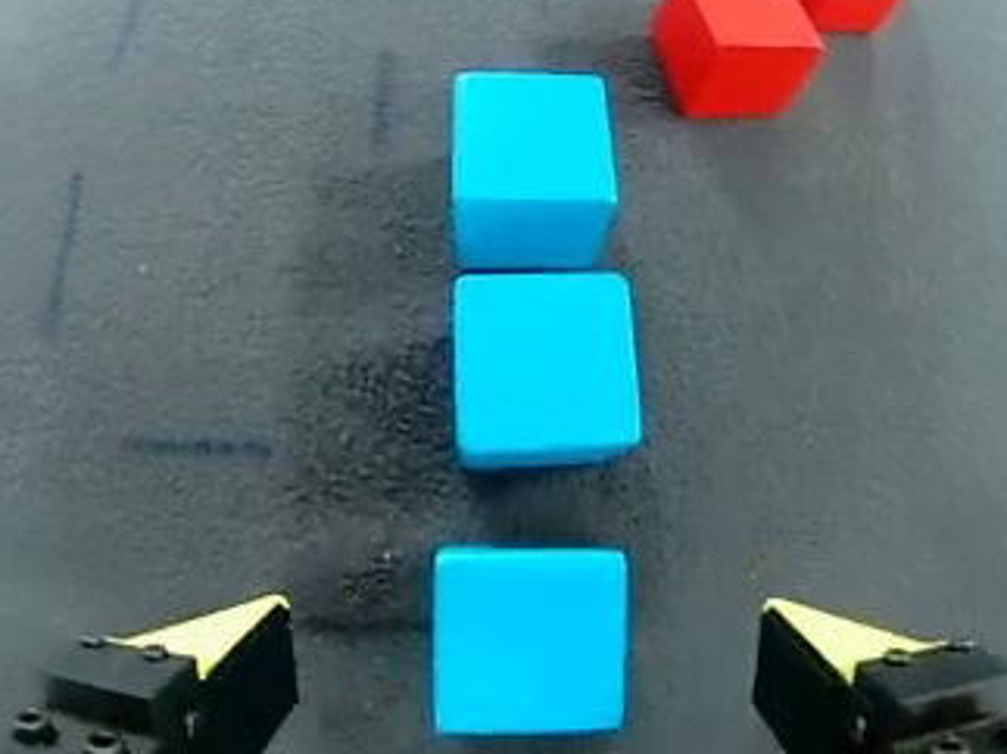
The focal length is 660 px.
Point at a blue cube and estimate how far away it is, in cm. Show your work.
Position in the image: (531, 135)
Edges: (453, 171), (612, 171)
Span in the image = 612 - 453 = 159 px
Physical span ~ 3.0 cm
Distance = focal length * physical span / span in the image = 660 * 3.0 / 159 = 12.5 cm
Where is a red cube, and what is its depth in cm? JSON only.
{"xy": [737, 42], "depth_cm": 13.1}
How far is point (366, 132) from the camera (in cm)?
15.1
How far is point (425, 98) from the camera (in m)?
0.155
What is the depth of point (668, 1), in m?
0.149
